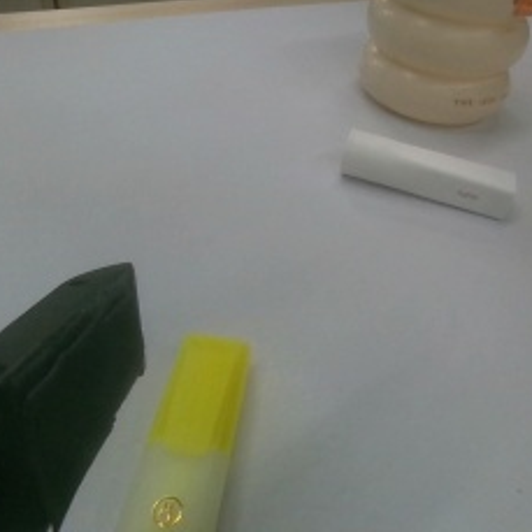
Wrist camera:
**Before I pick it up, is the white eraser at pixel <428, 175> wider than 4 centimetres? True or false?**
False.

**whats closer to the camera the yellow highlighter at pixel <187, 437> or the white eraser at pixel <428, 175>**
yellow highlighter

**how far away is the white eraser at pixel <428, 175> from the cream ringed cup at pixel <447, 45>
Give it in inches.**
4

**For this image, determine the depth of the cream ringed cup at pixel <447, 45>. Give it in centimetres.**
29

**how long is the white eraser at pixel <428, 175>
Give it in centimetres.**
9

